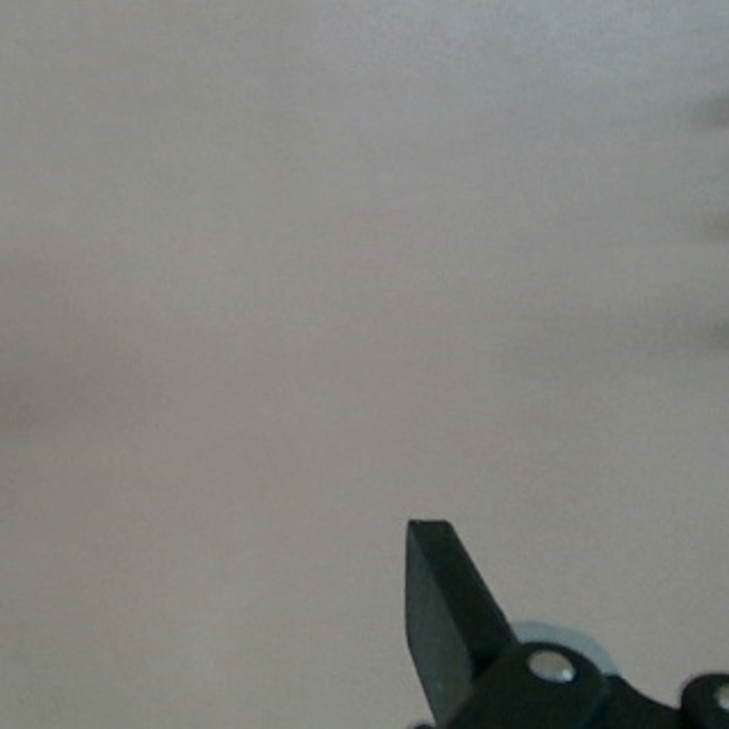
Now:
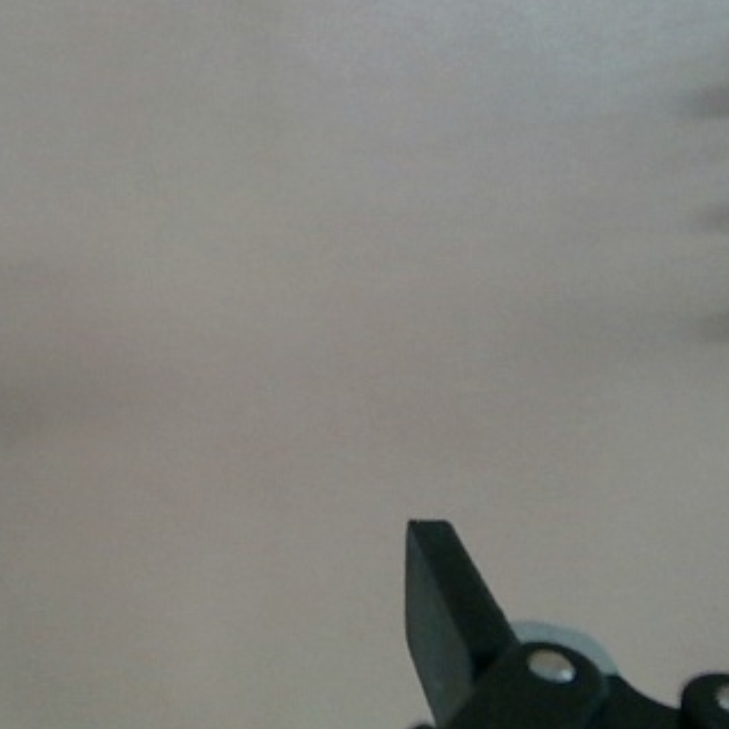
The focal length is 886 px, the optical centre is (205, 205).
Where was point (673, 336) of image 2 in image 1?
[682, 343]
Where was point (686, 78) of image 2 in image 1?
[700, 86]
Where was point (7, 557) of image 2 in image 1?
[14, 554]
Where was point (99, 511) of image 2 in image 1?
[106, 510]
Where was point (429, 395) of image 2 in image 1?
[438, 398]
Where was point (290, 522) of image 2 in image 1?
[297, 524]
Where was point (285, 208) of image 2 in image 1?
[298, 209]
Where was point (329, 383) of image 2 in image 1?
[338, 385]
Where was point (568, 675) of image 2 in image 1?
on the gripper
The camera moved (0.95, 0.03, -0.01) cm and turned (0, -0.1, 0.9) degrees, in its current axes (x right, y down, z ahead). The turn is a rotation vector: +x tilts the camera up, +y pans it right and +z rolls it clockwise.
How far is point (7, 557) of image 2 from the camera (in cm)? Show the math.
Same point in image 1: (14, 554)
Lens distortion: small
Without the rotation = (14, 554) rotated by (0, 0.1, -0.9) degrees = (21, 557)
Disparity in x = 21 - 7 = 14 px
Pixels from centre = 21 - 205 = -184 px
Depth = (focal length * move right - pixels from centre * move ahead) / disparity = (886 * 0.95 - (-184) * (-0.01)) / 14 = (841.7 - 1.84) / 14 = 839.86 / 14 = 60.0 cm
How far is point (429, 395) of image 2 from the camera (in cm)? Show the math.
Same point in image 1: (438, 398)
Lens distortion: small
Without the rotation = (438, 398) rotated by (0, 0.1, -0.9) degrees = (443, 394)
Disparity in x = 443 - 429 = 14 px
Pixels from centre = 443 - 205 = 238 px
Depth = (focal length * move right - pixels from centre * move ahead) / disparity = (886 * 0.95 - 238 * (-0.01)) / 14 = (841.7 - (-2.38)) / 14 = 844.08 / 14 = 60.3 cm
